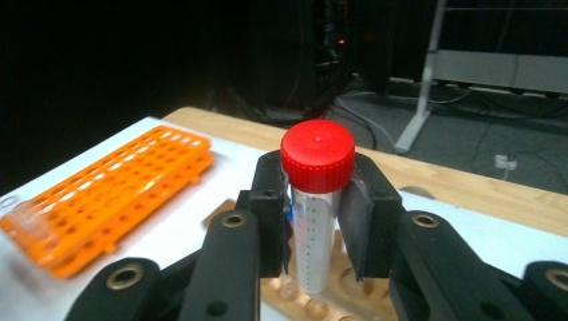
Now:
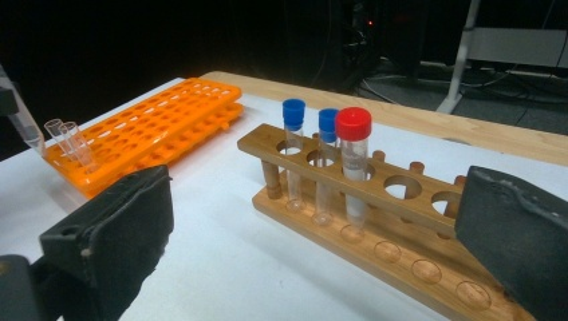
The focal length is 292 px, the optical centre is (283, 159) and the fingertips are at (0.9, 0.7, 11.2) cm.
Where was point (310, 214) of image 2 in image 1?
[276, 287]
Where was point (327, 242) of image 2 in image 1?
[293, 318]
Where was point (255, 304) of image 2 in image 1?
out of view
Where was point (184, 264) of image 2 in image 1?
out of view
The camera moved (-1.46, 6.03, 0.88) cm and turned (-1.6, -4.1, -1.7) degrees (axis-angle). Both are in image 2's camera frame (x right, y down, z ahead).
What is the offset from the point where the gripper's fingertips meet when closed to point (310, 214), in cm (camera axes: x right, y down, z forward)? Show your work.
In image 1: (276, 287)
Lens distortion: small
With the camera's turn undone = (276, 287) rotated by (1.6, 4.1, 1.7) degrees = (293, 277)
Parallax in y = 277 − 214 = 63 px
Pixels from centre = 277 − 159 = 118 px
Depth = (focal length × move down − pixels from centre × move ahead) / parallax = (292 × 6.03 − 118 × 0.88) / 63 = (1760.76 − 103.84) / 63 = 1656.92 / 63 = 26.3 cm
Right of the camera = (x − centre x) × depth / focal length = (310 − 283) × 26.3 / 292 = 2.4 cm
Down from the camera = (y − centre y) × depth / focal length = (214 − 159) × 26.3 / 292 = 5.0 cm
From the fingertips = (right, down, depth) − fingertips = (2.4, 5.0, 26.3) − (0.9, 0.7, 11.2) = (1.5, 4.3, 15.1) cm
If I closed now, would that point be between the fingertips? no
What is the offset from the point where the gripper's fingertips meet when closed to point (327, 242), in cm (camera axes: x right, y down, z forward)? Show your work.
In image 1: (293, 318)
Lens distortion: small
With the camera's turn undone = (293, 318) rotated by (1.6, 4.1, 1.7) degrees = (309, 309)
Parallax in y = 309 − 242 = 67 px
Pixels from centre = 309 − 159 = 150 px
Depth = (focal length × move down − pixels from centre × move ahead) / parallax = (292 × 6.03 − 150 × 0.88) / 67 = (1760.76 − 132) / 67 = 1628.76 / 67 = 24.3 cm
Right of the camera = (x − centre x) × depth / focal length = (327 − 283) × 24.3 / 292 = 3.7 cm
Down from the camera = (y − centre y) × depth / focal length = (242 − 159) × 24.3 / 292 = 6.9 cm
From the fingertips = (right, down, depth) − fingertips = (3.7, 6.9, 24.3) − (0.9, 0.7, 11.2) = (2.8, 6.2, 13.1) cm
If I closed now, would that point be between the fingertips? no
